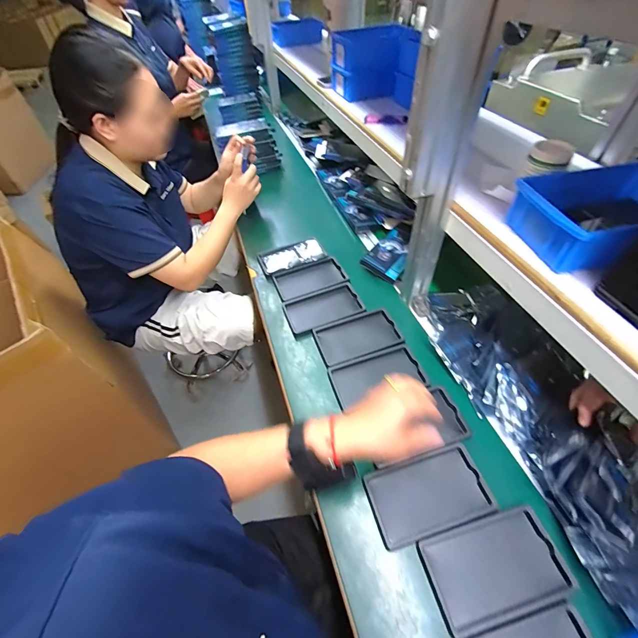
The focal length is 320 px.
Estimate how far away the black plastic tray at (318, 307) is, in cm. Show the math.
Edges: (287, 322), (356, 295)
Actual size ≈ 15.9 cm
Apparent size = √((356 - 287)² + (322 - 295)²) = 74 px
Depth = focal length × actual size / apparent size = 320 × 15.9 / 74 = 68.8 cm
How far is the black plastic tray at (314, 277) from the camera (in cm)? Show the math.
Edges: (276, 290), (341, 268)
Actual size ≈ 15.9 cm
Apparent size = √((341 - 276)² + (290 - 268)²) = 69 px
Depth = focal length × actual size / apparent size = 320 × 15.9 / 69 = 73.7 cm
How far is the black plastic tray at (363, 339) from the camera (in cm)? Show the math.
Edges: (318, 350), (394, 324)
Actual size ≈ 15.8 cm
Apparent size = √((394 - 318)² + (350 - 324)²) = 80 px
Depth = focal length × actual size / apparent size = 320 × 15.8 / 80 = 63.2 cm
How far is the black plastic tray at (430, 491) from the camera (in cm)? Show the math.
Edges: (375, 518), (481, 477)
Actual size ≈ 16.0 cm
Apparent size = √((481 - 375)² + (518 - 477)²) = 114 px
Depth = focal length × actual size / apparent size = 320 × 16.0 / 114 = 44.9 cm
